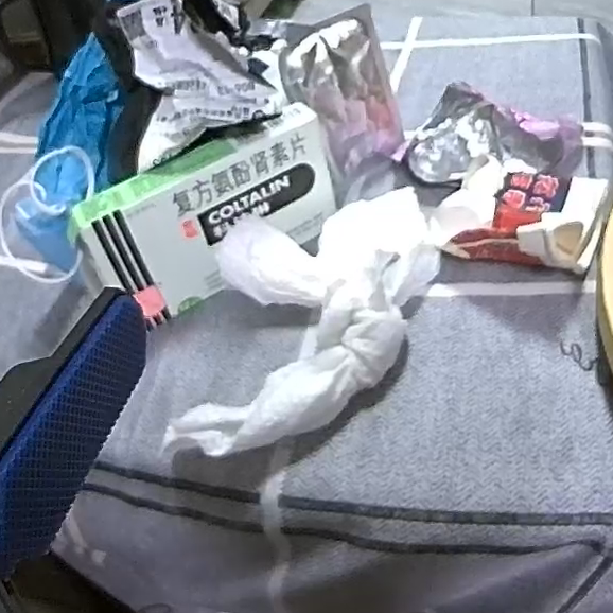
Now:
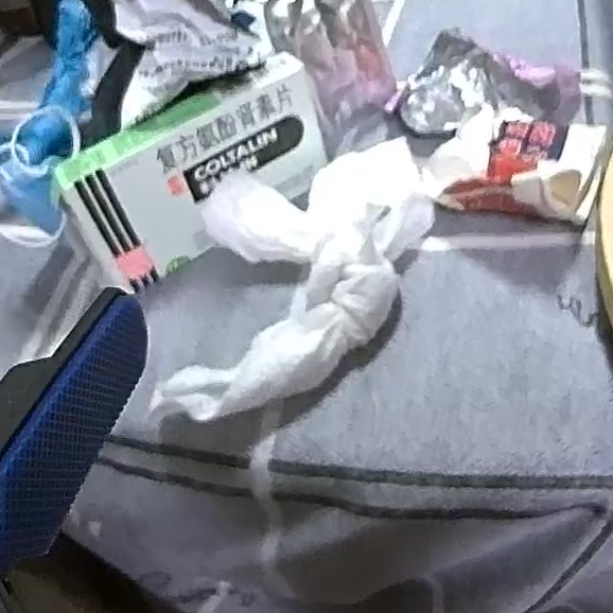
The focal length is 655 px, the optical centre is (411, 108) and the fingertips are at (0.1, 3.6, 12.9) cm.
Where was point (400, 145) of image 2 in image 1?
[408, 194]
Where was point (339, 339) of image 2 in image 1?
[348, 380]
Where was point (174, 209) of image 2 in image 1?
[188, 251]
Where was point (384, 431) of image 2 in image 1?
[392, 469]
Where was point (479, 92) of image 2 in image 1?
[485, 144]
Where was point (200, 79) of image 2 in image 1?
[218, 126]
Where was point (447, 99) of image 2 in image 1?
[453, 149]
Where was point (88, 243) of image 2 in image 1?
[102, 280]
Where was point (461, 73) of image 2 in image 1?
[468, 125]
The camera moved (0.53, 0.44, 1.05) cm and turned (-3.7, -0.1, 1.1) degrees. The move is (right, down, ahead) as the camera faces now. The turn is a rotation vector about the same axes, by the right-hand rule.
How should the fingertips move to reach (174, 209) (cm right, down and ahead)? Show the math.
Same point in image 1: (188, 251)
Lens distortion: large, but it mostly cancels out here
With the camera's turn undone = (188, 251) rotated by (3.7, 0.1, -1.1) degrees = (194, 211)
Shift in x = 194 - 174 = 20 px
Pixels from centre = 194 - 411 = -217 px
Depth = (focal length × move right - pixels from centre × move ahead) / shift = (655 × 0.53 - (-217) × 1.05) / 20 = (347.15 - (-227.85)) / 20 = 575 / 20 = 28.8 cm
Right of the camera ≈ -11.0 cm
Down from the camera ≈ 4.7 cm
From the fingertips = (right, down, depth) - fingertips = (-11.0, 4.7, 28.8) - (0.1, 3.6, 12.9) = (-11.1, 1.1, 15.9) cm
Between the fingers? no
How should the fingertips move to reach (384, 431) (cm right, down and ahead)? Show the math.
Same point in image 1: (392, 469)
Lens distortion: too large to triangulate
Depth ≈ 22.1 cm
Right of the camera ≈ -1.0 cm
Down from the camera ≈ 11.9 cm
From the fingertips = (right, down, depth) - fingertips = (-1.0, 11.9, 22.1) - (0.1, 3.6, 12.9) = (-1.1, 8.3, 9.2) cm
Between the fingers? no
